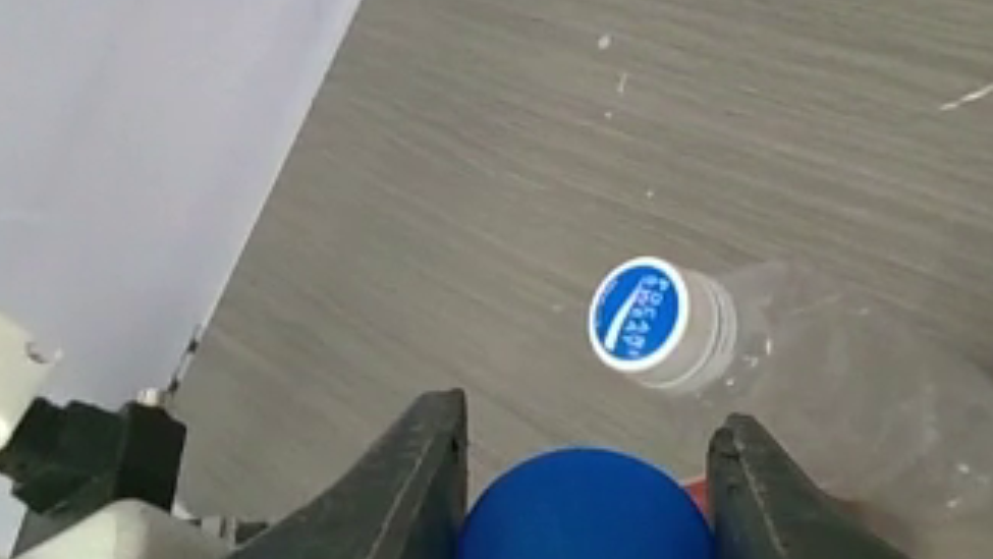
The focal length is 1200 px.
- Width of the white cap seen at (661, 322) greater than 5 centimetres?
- no
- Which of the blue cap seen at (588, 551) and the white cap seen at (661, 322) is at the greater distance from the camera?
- the white cap
